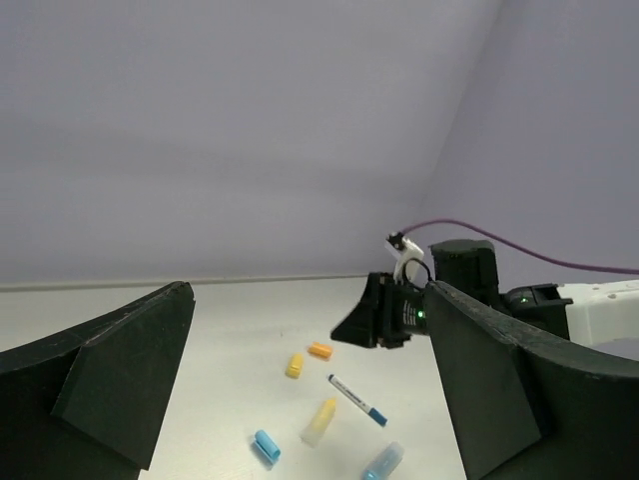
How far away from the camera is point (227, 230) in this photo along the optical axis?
0.874 metres

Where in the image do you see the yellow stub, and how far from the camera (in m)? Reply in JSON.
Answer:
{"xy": [295, 365], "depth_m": 0.682}

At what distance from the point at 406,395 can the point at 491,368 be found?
681 millimetres

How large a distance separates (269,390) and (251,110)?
1.718 ft

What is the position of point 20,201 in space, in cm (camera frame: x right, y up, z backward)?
(-50.7, 7.4, -64.8)

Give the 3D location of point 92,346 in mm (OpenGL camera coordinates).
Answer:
(-52, -23, -87)

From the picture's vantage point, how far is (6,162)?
61.3cm

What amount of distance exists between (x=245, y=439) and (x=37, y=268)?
0.506 m

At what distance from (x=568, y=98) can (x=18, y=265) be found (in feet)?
3.710

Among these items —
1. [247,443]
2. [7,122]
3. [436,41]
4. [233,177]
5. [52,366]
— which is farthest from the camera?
[436,41]

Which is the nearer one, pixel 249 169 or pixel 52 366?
pixel 52 366

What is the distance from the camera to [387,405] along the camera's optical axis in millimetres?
680

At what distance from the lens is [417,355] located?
0.849 metres

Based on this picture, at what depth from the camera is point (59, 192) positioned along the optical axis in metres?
0.671

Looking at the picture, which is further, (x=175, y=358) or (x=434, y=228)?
(x=434, y=228)

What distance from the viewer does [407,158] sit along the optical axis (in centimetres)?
105.0

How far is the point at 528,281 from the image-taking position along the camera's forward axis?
897 millimetres

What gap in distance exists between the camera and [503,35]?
94.3 cm
